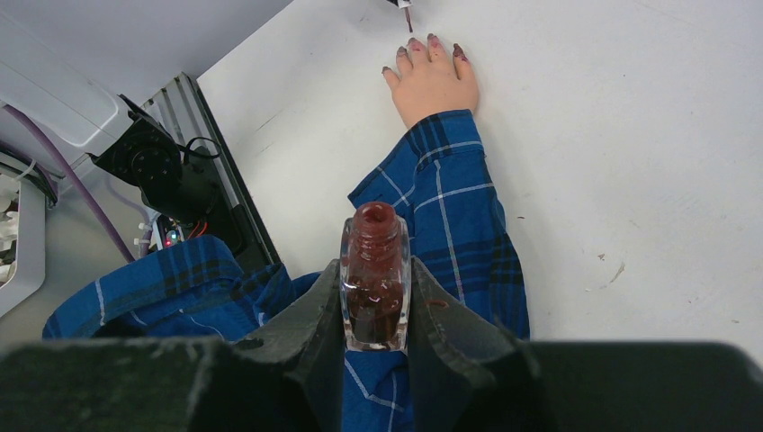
Would the sleeve at x=430, y=179 need a longer hook than the polish bottle at x=374, y=263 to pull it in to the camera?
=> yes
Rebuilding this photo as paper cutout layers, should the sleeve at x=430, y=179 be placed in front of the polish bottle at x=374, y=263?
=> no
